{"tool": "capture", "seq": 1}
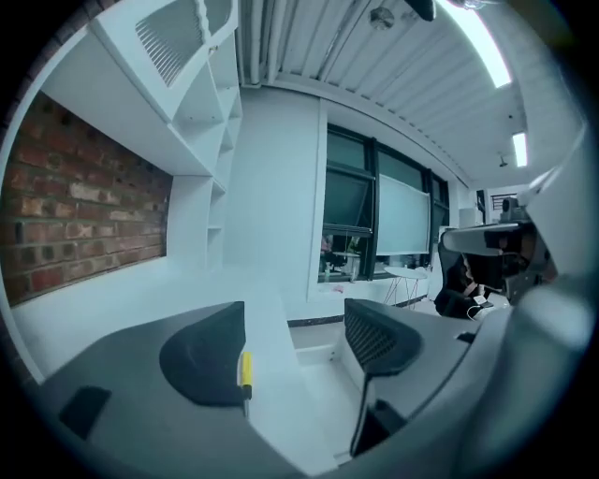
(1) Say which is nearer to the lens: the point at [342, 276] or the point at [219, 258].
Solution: The point at [219, 258].
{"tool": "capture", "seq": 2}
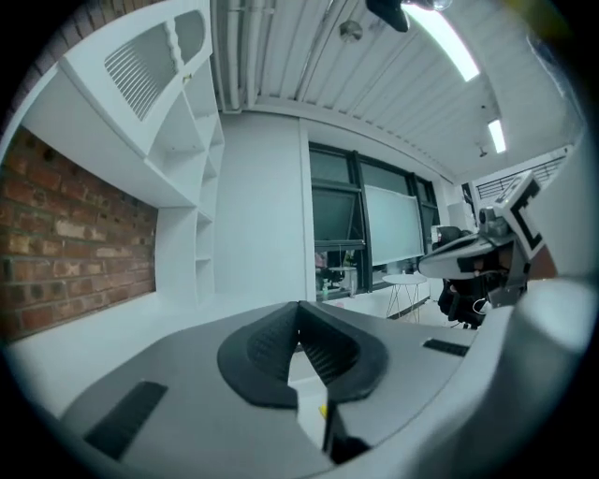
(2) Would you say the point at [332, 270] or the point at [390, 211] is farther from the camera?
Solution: The point at [390, 211].
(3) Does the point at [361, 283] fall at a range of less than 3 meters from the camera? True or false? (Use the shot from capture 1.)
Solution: True.
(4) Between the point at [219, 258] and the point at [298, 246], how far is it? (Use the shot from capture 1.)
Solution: 0.68 meters.
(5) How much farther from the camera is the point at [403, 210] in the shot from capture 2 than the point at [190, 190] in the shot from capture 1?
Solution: 1.65 meters.
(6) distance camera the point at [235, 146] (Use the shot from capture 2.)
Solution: 1.20 meters.
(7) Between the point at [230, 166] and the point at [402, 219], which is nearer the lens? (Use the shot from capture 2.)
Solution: The point at [230, 166].
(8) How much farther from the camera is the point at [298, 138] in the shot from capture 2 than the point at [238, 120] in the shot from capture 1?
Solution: 0.61 meters.
